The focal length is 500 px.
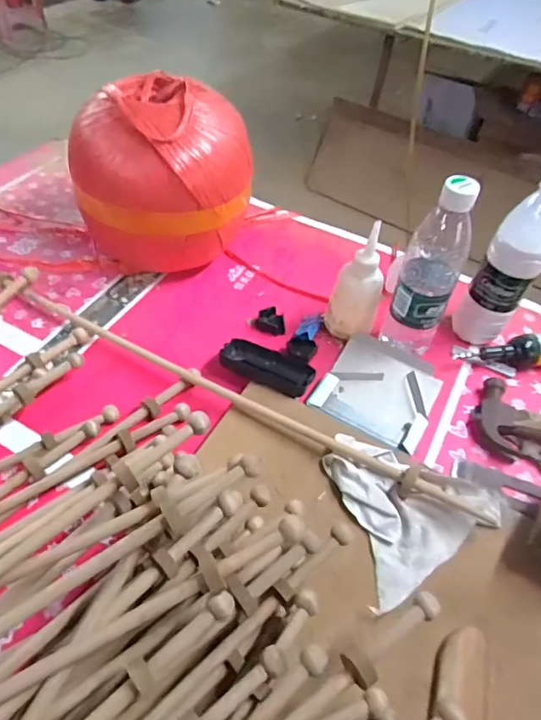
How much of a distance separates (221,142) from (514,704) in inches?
23.83

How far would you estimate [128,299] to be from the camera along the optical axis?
2.136ft

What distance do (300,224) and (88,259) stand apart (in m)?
0.328

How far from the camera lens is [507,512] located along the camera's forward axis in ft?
1.573

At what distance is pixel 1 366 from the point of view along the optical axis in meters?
0.560

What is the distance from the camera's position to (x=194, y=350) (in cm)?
62.3

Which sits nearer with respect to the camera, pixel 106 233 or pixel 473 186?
pixel 473 186

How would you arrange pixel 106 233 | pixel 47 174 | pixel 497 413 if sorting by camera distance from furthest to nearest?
pixel 47 174 → pixel 106 233 → pixel 497 413

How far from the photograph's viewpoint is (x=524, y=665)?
0.410 metres

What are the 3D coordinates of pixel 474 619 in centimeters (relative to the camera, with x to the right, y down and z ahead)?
(16.8, 21.4, 41.3)

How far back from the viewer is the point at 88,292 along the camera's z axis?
64.6 centimetres

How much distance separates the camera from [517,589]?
1.450 feet

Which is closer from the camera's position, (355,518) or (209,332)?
(355,518)

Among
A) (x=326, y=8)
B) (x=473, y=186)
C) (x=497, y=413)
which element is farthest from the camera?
(x=326, y=8)

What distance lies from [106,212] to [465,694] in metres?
0.598

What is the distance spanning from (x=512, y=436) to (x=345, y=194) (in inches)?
53.13

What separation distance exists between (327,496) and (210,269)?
0.360 meters

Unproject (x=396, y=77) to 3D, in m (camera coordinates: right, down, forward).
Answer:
(0.393, -0.883, 1.573)

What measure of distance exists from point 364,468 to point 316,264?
1.082 ft

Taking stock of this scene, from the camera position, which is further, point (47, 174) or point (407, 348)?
point (47, 174)

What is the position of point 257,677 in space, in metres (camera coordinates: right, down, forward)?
(-0.009, 0.208, 0.323)

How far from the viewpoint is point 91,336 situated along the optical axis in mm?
597

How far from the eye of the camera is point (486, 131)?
1.708m
